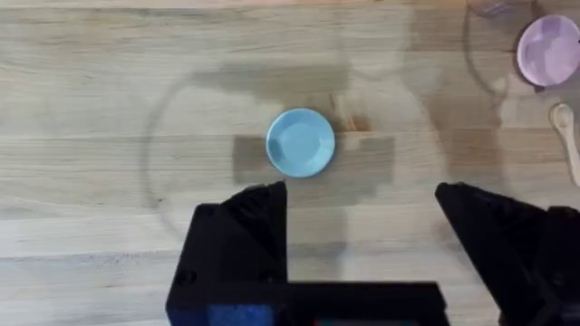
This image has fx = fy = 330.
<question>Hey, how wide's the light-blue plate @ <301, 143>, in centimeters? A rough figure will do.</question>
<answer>It's about 8 cm across.</answer>
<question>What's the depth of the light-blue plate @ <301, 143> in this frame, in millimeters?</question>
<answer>Roughly 387 mm.</answer>
